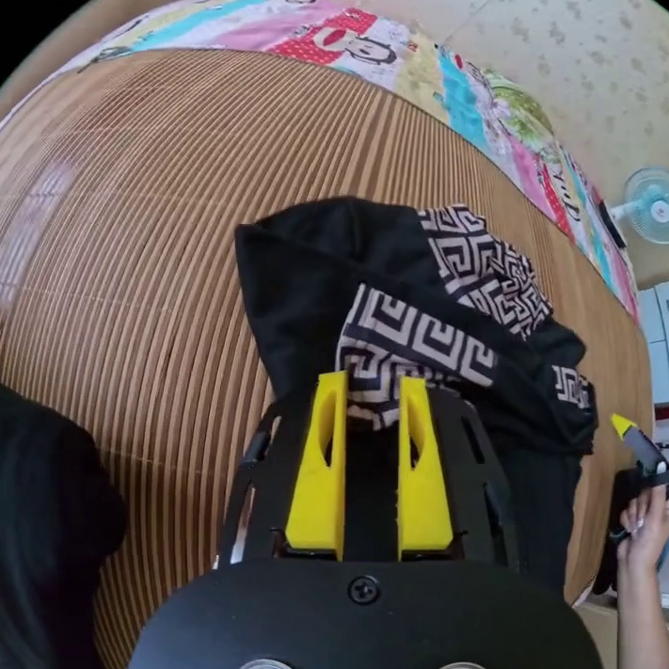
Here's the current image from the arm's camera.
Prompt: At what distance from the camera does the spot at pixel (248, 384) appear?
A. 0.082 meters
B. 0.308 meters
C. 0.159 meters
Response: C.

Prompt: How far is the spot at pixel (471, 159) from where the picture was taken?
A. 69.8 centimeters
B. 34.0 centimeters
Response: B.

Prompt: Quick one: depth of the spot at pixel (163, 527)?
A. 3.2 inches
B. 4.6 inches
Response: B.

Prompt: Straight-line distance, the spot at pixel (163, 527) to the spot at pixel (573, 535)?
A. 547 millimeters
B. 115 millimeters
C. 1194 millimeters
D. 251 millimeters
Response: A.

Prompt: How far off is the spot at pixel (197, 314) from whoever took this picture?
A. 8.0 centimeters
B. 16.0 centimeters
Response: B.

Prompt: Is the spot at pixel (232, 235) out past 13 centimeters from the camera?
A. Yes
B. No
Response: A.

